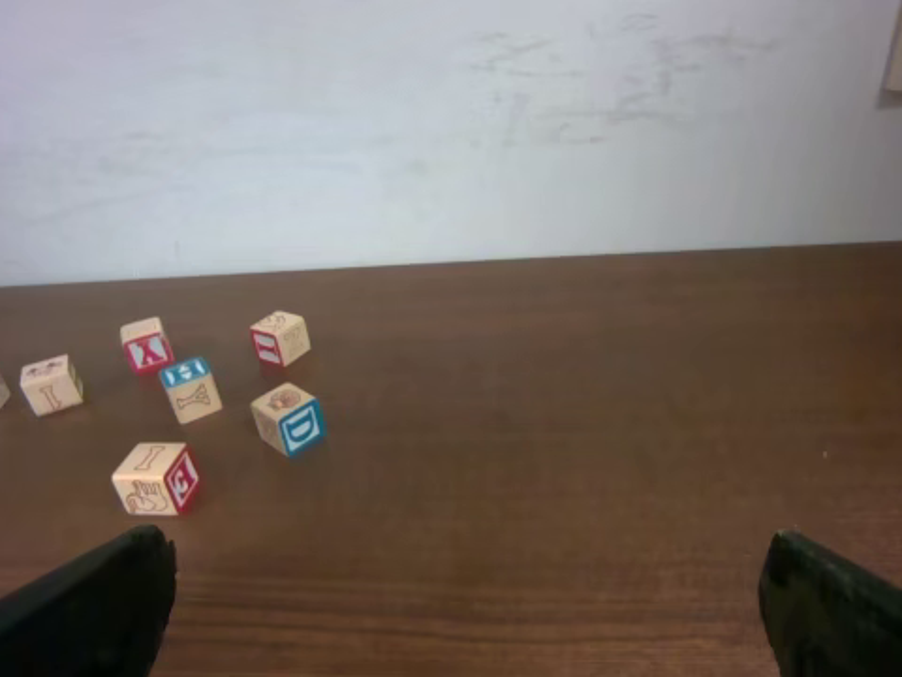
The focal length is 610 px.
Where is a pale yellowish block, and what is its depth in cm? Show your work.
Pixel: (49, 382)
Opposite edges: (43, 362), (59, 408)
Size in pixels = √((59 - 43)² + (408 - 362)²) = 49 px
True size ≈ 3.6 cm
Distance = focal length × true size / size in pixels = 610 × 3.6 / 49 = 44.8 cm
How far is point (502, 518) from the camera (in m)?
0.329
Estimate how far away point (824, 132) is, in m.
0.561
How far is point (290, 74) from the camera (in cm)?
55.7
